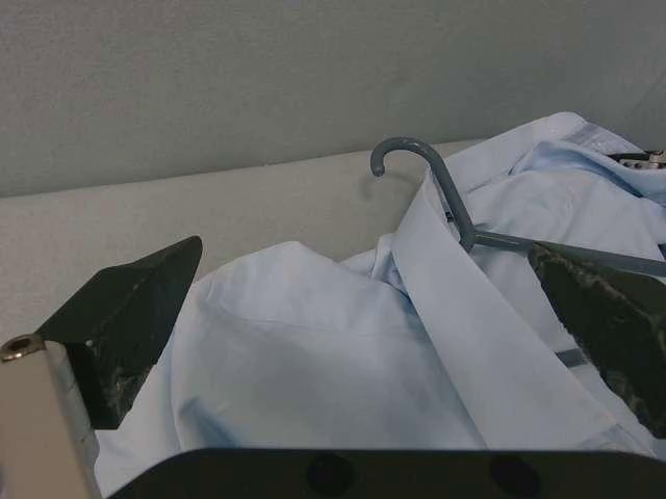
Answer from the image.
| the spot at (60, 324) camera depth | 7.7 centimetres |
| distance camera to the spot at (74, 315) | 7.9 centimetres |
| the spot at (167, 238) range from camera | 30.4 centimetres |
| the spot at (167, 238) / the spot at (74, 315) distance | 23.8 centimetres |
